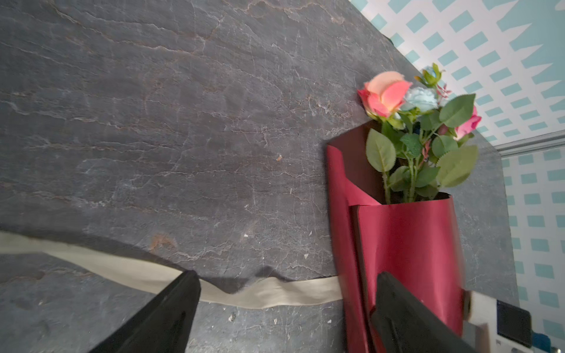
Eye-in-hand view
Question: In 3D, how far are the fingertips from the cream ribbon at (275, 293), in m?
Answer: 0.13 m

